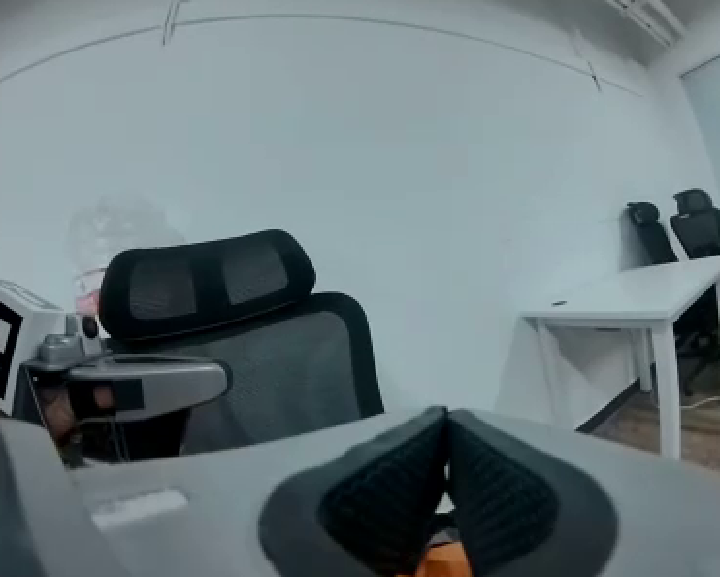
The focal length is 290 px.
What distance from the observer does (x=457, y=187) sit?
1.084 metres

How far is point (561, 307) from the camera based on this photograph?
95.3 centimetres

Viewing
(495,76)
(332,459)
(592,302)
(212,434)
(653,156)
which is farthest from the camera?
(653,156)

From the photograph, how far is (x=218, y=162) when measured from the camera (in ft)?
3.039

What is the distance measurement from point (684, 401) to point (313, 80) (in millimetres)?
2409

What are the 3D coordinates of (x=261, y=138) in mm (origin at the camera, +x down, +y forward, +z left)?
(-499, 953, 360)

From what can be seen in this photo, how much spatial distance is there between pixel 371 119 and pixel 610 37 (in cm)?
278.7

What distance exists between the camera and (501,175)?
3.706 ft

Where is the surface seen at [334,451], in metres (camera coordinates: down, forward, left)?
(0.046, 0.081, 0.009)

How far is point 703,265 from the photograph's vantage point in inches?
29.33

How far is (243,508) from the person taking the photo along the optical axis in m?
0.057

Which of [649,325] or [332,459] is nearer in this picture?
[332,459]

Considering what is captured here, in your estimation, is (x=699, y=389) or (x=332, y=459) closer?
(x=332, y=459)

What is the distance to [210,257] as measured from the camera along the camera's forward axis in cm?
57.0

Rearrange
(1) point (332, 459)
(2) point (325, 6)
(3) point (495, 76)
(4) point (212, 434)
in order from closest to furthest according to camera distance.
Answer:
1. (1) point (332, 459)
2. (4) point (212, 434)
3. (2) point (325, 6)
4. (3) point (495, 76)

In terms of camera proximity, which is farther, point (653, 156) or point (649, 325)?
point (653, 156)

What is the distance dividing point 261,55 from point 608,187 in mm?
1946

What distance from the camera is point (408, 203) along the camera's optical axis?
1.042 metres

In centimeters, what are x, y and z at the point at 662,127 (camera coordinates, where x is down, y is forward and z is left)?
(-150.7, 154.2, -273.2)

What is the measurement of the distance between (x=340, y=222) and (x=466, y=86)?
0.905m

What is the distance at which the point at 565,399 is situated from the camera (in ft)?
3.584

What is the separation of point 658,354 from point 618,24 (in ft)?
11.850

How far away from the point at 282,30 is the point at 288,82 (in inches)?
11.31
